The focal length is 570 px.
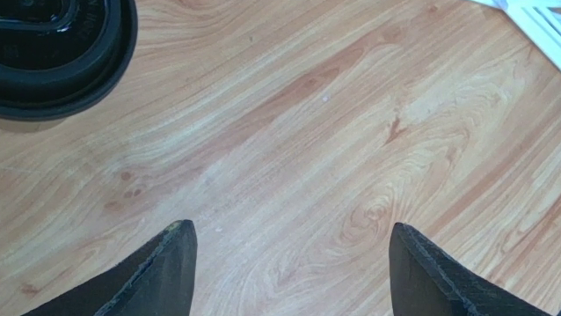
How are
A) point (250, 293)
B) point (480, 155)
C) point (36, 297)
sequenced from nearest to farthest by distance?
point (36, 297) → point (250, 293) → point (480, 155)

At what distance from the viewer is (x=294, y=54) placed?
1.291ft

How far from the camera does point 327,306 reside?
370 millimetres

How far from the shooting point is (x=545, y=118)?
0.49 meters

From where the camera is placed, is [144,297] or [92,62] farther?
[92,62]

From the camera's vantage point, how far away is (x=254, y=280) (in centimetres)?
35.2

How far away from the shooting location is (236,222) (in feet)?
1.16

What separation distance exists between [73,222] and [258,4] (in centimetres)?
18.6

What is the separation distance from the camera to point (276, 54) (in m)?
0.39

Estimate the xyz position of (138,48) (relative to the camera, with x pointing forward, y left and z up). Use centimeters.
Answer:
(34.8, 8.6, 6.6)

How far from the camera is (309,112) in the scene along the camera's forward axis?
390 millimetres

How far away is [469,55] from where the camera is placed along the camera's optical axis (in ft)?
1.52

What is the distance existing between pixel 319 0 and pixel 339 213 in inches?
6.01

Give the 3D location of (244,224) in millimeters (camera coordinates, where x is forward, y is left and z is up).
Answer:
(356, 23, -41)

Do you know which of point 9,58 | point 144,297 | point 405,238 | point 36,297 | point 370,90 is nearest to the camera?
point 144,297

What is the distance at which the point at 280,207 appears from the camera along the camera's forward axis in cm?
36.8

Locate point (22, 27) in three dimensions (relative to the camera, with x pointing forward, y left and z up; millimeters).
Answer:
(221, 99, 50)

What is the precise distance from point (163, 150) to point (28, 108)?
120mm

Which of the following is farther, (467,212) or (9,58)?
(467,212)

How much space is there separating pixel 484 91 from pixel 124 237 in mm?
308

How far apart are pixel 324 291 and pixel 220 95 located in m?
0.14

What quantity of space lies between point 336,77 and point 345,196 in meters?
0.09

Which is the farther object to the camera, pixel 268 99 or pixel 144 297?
pixel 268 99
